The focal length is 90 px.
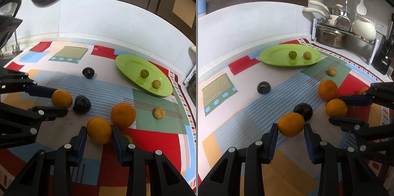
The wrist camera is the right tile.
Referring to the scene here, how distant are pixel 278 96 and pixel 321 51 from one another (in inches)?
13.04

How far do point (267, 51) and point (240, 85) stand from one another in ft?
0.596

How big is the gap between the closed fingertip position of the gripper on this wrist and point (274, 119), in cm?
3.5

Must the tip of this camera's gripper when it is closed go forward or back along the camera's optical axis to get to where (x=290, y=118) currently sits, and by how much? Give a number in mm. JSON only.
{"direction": "back", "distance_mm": 18}

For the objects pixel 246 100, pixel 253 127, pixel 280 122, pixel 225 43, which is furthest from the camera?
pixel 225 43

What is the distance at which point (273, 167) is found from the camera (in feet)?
0.316

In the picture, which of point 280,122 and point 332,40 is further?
point 332,40

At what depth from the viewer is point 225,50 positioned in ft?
0.748

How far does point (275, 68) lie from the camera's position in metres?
0.256

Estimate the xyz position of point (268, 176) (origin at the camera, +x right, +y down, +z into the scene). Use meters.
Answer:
(-0.035, 0.104, 0.087)

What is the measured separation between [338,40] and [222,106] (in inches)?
23.96

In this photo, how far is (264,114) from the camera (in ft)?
0.504

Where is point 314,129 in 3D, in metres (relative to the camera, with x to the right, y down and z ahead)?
(0.030, 0.050, 0.139)

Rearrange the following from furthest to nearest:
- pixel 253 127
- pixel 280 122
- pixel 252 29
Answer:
pixel 252 29
pixel 253 127
pixel 280 122

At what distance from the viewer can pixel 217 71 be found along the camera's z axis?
226 mm

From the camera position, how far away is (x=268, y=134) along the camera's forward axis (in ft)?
0.295

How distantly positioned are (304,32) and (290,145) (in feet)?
1.953

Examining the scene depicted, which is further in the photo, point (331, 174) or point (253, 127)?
point (253, 127)

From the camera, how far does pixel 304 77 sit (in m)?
0.228

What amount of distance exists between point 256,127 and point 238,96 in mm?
96

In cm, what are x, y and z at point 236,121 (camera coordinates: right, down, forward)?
(-10.7, 4.1, 13.8)

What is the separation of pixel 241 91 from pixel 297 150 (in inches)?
6.81

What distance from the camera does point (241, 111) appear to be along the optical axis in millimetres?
152

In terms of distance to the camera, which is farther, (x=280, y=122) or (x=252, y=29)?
(x=252, y=29)

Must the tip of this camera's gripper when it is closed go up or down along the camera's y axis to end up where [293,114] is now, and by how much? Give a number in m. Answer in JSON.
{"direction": "up", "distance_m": 0.020}

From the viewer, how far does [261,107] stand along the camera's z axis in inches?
6.40

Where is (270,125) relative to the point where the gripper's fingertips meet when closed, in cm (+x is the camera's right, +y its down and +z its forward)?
(-3.4, 0.3, 1.2)
